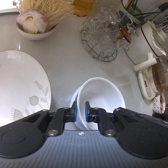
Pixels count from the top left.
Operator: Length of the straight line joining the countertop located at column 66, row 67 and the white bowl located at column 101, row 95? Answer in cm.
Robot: 12.6
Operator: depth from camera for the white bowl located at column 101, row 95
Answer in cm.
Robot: 21.6
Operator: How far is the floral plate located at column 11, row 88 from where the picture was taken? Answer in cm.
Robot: 18.0
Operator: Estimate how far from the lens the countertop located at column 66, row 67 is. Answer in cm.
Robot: 26.9
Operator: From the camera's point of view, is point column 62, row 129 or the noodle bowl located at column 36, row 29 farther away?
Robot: noodle bowl located at column 36, row 29
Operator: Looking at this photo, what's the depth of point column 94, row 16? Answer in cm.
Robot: 23.3
